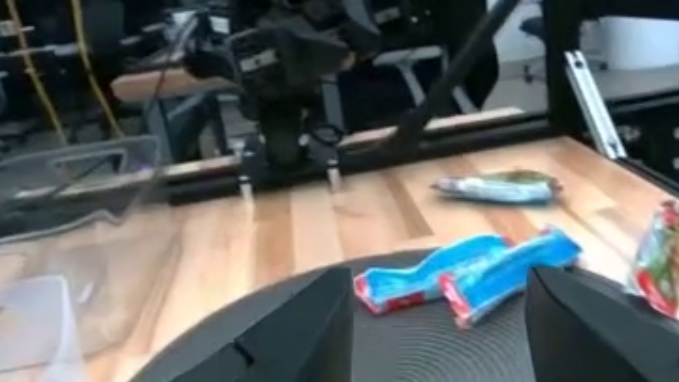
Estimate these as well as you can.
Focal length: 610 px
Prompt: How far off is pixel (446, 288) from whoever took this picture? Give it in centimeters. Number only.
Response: 42

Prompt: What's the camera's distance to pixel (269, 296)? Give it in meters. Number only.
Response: 0.50

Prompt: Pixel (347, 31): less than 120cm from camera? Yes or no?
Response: Yes

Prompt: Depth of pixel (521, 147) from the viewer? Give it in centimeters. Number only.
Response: 76

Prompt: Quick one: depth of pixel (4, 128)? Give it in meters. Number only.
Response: 3.67

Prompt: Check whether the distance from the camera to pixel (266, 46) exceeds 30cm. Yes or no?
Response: Yes

